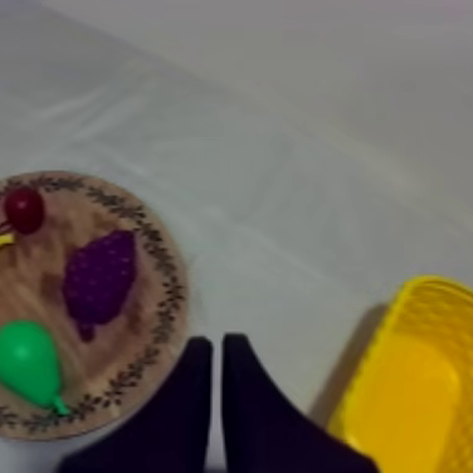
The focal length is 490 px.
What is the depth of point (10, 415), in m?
0.39
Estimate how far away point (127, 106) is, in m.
0.63
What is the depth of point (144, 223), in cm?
52.5
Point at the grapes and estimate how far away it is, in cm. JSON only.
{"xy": [101, 279], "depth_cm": 43.8}
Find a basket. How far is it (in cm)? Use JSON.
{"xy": [435, 379], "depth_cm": 49.7}
